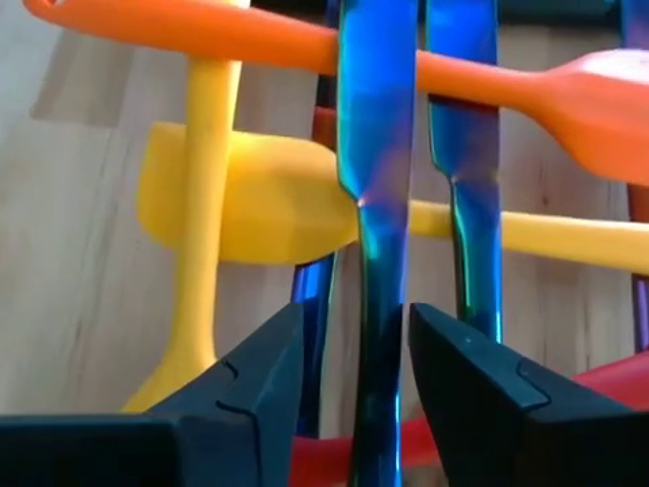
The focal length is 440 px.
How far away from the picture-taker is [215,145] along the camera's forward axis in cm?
11.9

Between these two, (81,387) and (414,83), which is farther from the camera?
(81,387)

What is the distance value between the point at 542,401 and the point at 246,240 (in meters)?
0.082

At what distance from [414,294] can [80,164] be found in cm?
12.2

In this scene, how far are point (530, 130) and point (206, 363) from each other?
0.134 m

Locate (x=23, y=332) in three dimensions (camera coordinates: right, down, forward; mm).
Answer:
(-95, 28, 136)

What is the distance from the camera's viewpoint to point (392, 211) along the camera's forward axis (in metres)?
0.107

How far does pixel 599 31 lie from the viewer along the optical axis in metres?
0.165

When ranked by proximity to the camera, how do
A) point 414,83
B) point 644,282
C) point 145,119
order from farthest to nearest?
point 145,119, point 644,282, point 414,83

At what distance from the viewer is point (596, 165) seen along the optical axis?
12.0 centimetres

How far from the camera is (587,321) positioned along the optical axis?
143 millimetres

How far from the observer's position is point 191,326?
0.108 metres

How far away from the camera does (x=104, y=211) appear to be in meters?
0.146

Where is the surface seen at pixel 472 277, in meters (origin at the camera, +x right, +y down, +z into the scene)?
(0.040, 0.009, 0.118)

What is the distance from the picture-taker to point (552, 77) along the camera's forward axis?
119mm

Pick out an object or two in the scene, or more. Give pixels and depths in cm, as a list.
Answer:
- orange spatula (611, 110): 11.9 cm
- wooden desk (2, 176): 14.7 cm
- yellow spatula (245, 190): 12.0 cm
- iridescent blue utensil (373, 203): 10.8 cm

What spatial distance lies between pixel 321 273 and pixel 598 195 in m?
0.103
